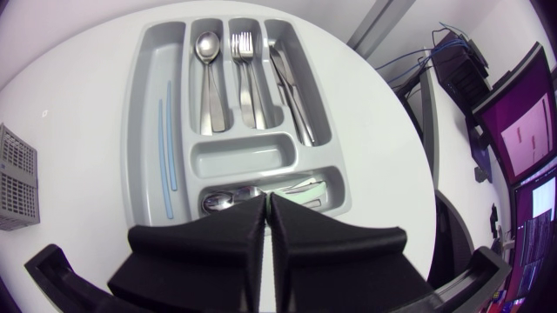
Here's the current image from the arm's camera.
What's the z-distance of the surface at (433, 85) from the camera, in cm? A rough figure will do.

54

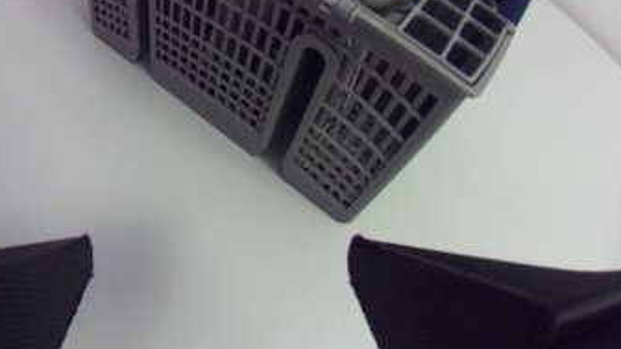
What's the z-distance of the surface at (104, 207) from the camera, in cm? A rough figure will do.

19

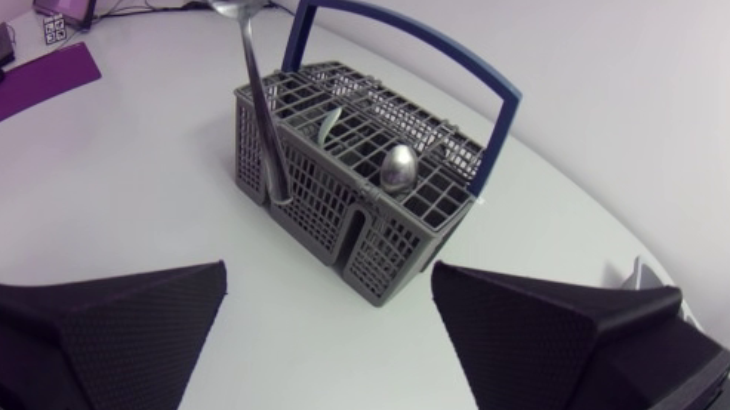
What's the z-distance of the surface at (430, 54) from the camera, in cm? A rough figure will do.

68

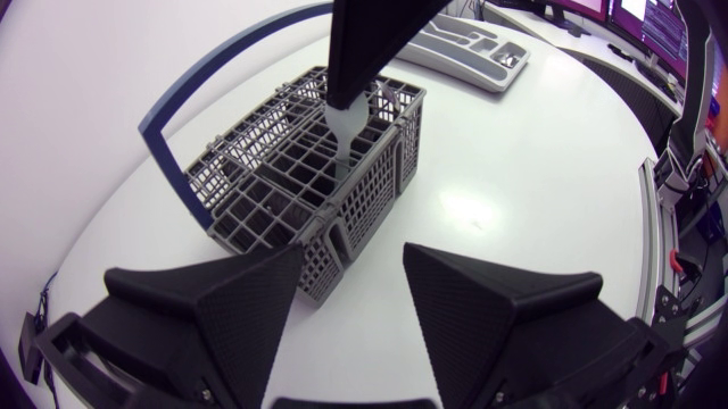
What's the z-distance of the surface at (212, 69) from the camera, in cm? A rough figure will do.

12

